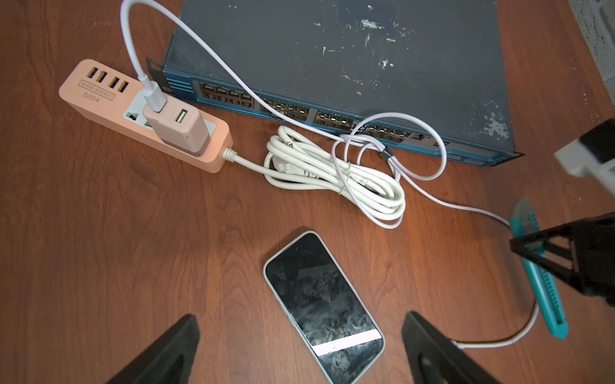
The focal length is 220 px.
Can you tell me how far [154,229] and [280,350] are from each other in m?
0.177

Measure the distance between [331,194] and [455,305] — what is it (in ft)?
0.666

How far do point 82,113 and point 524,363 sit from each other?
58.3 cm

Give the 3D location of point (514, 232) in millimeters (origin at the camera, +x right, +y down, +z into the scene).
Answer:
(273, 44, 277)

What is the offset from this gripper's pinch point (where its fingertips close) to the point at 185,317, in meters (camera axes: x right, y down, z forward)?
(-0.048, -0.004, -0.008)

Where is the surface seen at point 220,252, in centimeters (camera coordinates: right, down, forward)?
(-9.0, 5.7, 23.2)

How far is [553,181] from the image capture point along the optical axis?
34.0 cm

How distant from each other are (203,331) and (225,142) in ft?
0.596

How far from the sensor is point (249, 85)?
0.230 meters

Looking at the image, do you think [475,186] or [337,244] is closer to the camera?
[337,244]

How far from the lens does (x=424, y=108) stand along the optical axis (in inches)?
10.43

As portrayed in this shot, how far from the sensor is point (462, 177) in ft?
1.016

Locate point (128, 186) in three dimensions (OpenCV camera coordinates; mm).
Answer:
(-187, -9, 229)

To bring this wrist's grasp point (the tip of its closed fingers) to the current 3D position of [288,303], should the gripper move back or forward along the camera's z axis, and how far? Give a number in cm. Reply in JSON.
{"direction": "forward", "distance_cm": 13.0}

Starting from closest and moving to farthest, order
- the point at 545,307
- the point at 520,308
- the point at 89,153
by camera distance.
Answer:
the point at 89,153 → the point at 545,307 → the point at 520,308

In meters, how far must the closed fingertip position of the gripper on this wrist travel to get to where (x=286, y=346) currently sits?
0.164

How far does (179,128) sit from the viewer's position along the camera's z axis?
0.572ft

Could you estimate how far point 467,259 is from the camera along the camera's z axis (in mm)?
285

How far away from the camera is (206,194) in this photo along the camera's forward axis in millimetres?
241

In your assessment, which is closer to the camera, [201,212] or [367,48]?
[201,212]

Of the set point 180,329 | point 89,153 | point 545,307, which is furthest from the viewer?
point 545,307

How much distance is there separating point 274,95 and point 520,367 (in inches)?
16.96

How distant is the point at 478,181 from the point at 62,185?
509 mm

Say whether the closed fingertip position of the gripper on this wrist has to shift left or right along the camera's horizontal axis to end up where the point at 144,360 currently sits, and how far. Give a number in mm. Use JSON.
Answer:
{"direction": "left", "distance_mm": 50}

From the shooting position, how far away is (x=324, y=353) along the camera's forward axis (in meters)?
0.226

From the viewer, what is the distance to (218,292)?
224mm
